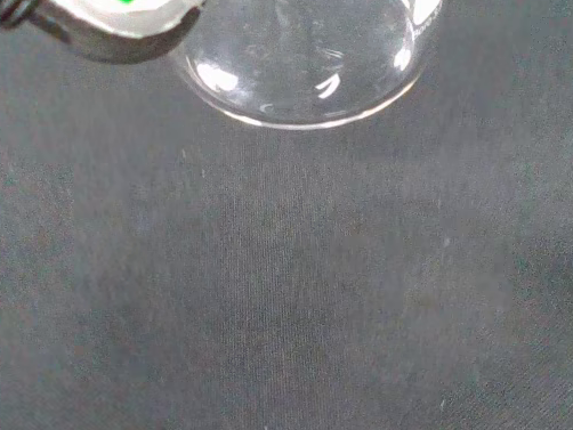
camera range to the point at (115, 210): 20.5 centimetres.
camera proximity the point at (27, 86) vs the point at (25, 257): The point at (25, 257).
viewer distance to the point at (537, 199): 20.0 centimetres.
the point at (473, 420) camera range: 16.3 centimetres.
